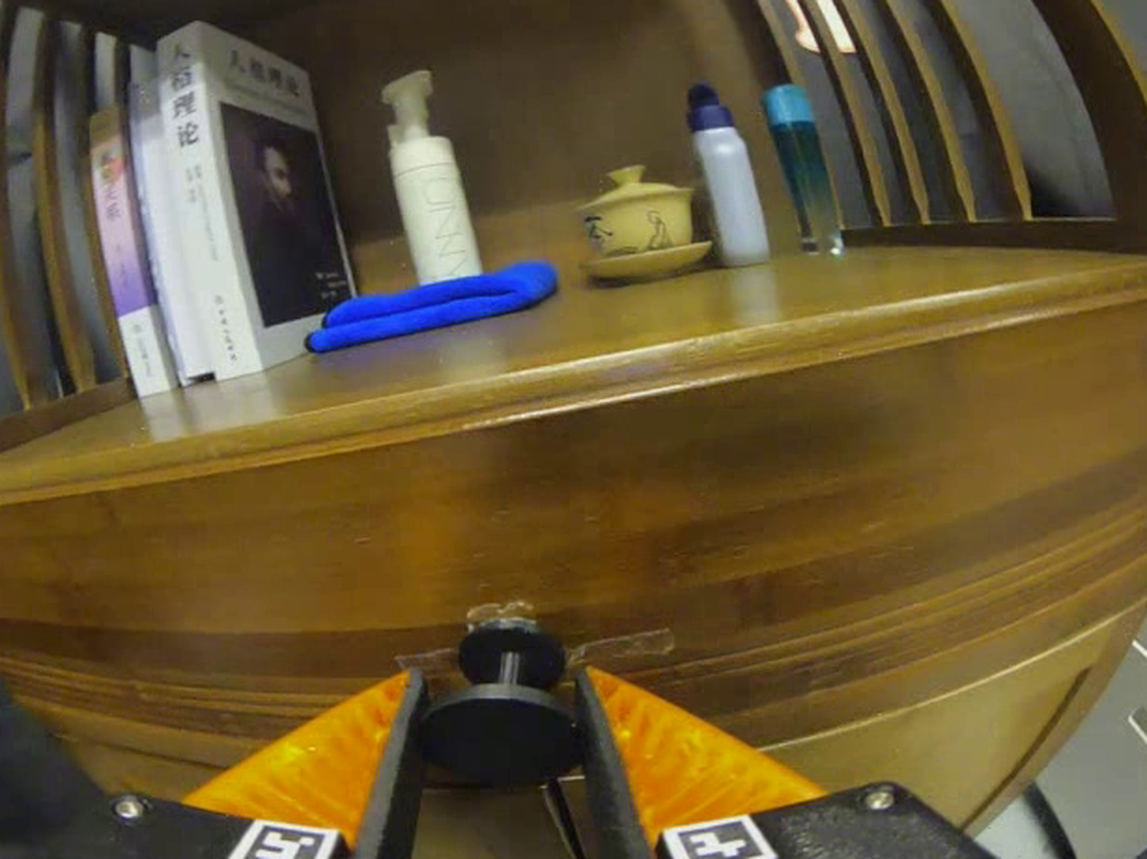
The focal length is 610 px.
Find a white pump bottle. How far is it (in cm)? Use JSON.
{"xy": [426, 176], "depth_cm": 52.1}
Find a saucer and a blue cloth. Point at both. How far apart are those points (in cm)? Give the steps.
Saucer: pixel (658, 260), depth ≈ 47.5 cm
Blue cloth: pixel (467, 297), depth ≈ 47.1 cm
Offset in the image plane ≈ 16.0 cm
Depth offset = 47.5 - 47.1 = 0.4 cm
Distance = √(offset in the image plane² + depth offset²) = √(16.0² + 0.4²) = 16.0 cm
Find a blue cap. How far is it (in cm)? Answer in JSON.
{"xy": [783, 101], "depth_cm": 44.5}
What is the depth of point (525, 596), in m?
0.157
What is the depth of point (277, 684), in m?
0.176
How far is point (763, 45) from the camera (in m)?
0.486
